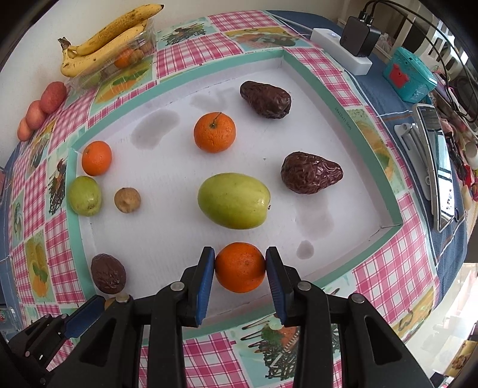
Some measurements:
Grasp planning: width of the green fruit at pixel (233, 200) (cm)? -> Around 4.9 centimetres across.
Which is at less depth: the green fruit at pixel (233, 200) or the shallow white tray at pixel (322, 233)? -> The green fruit sits closer.
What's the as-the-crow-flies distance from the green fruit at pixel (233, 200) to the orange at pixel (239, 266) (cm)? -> The distance is about 4.2 centimetres.
